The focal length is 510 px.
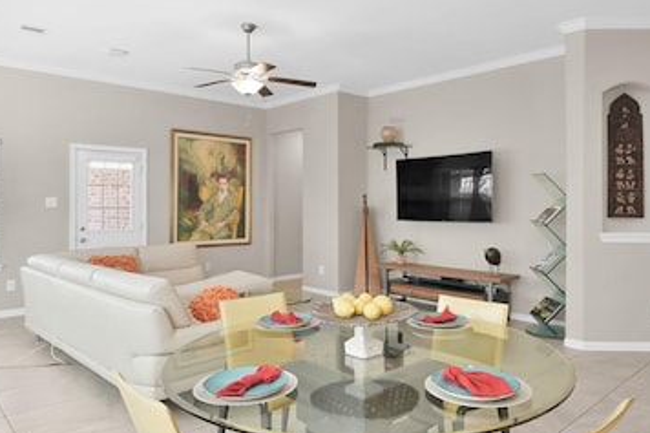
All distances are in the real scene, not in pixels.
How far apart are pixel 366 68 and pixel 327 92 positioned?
1.00 m

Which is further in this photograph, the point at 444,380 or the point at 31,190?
the point at 31,190

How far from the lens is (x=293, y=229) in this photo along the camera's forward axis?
27.8ft

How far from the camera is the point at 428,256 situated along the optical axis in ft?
20.2

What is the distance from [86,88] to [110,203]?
4.51ft

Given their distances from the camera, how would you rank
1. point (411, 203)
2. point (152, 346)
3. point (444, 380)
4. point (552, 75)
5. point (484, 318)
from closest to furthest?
point (444, 380) → point (484, 318) → point (152, 346) → point (552, 75) → point (411, 203)

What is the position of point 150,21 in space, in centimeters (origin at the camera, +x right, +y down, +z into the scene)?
(-145, -165, 432)

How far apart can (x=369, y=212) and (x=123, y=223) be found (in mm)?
3109

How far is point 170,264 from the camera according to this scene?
5738 mm

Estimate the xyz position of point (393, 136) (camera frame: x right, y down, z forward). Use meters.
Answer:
(0.86, -1.00, 6.20)

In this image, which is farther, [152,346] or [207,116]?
[207,116]

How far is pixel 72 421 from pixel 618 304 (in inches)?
161

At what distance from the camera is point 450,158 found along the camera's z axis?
5738mm

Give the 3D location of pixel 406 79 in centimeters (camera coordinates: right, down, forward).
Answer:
(102, -170, 618)

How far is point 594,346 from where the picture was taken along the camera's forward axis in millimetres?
4151

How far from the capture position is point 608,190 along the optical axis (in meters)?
4.26

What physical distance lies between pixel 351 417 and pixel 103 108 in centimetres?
582

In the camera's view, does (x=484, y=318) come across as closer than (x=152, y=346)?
Yes

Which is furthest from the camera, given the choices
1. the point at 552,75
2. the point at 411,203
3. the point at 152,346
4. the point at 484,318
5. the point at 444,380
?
the point at 411,203

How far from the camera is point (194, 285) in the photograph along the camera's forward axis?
5.15 meters

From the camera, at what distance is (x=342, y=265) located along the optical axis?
6.61m

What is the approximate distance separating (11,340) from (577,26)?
5668mm

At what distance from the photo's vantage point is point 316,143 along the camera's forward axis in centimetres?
685
